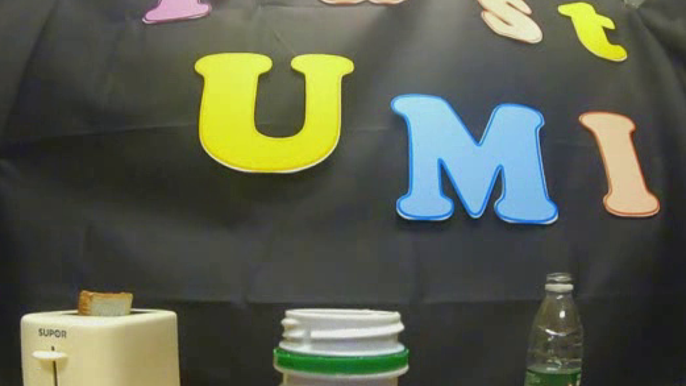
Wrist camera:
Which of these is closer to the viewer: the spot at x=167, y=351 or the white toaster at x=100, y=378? white toaster at x=100, y=378
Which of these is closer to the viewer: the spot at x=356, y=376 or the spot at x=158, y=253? spot at x=356, y=376
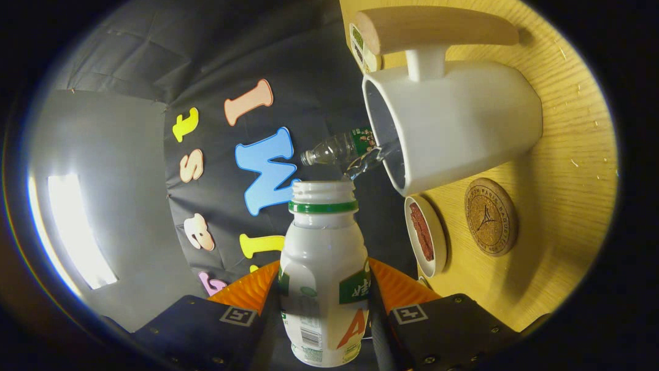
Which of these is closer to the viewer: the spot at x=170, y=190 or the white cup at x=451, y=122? white cup at x=451, y=122
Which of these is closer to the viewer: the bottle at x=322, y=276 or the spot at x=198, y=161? bottle at x=322, y=276
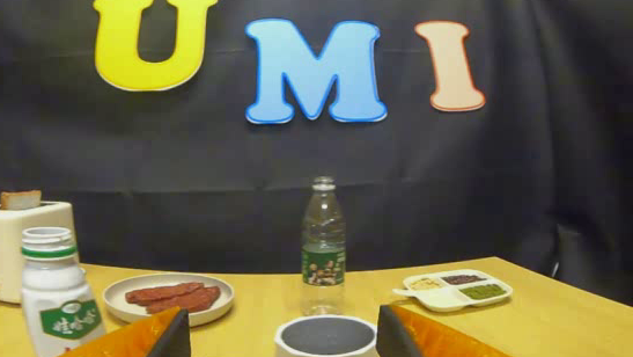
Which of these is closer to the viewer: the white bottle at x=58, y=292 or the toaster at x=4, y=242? white bottle
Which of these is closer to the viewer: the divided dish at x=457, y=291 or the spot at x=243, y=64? divided dish at x=457, y=291
